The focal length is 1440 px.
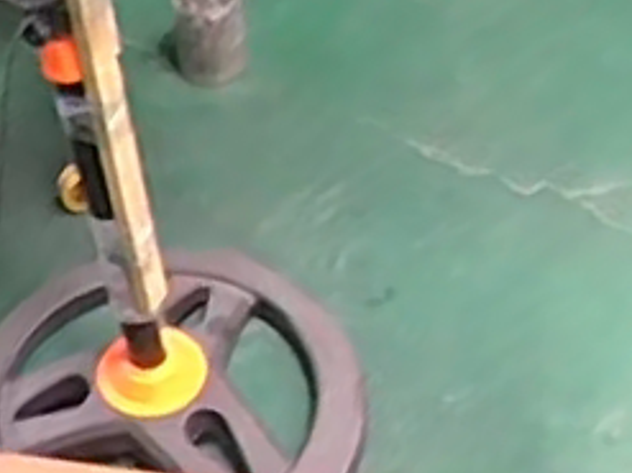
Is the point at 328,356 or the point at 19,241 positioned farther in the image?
the point at 19,241

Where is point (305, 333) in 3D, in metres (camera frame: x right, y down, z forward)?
(-0.013, 0.117, 1.733)

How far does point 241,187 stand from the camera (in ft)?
6.290

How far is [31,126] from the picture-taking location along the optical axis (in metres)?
1.822

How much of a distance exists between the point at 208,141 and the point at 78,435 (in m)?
0.512

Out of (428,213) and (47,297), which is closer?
(47,297)

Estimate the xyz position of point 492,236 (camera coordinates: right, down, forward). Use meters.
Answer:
(0.227, 0.001, 1.907)

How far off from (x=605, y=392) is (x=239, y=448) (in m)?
0.462

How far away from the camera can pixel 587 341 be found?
5.949 ft

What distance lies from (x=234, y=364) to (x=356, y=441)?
7.52 inches

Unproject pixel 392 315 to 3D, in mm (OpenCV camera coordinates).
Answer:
(94, 98, 1800)

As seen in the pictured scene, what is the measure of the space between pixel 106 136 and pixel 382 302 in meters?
0.586

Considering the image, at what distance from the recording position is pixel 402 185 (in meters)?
1.962

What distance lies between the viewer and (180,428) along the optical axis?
1609mm

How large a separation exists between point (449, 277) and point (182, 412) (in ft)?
1.387

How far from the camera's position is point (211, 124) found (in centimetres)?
203.7

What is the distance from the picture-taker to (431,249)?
1.881 m

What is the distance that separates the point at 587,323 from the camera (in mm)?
1831

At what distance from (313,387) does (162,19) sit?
761 mm

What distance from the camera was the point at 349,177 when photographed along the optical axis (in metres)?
1.957
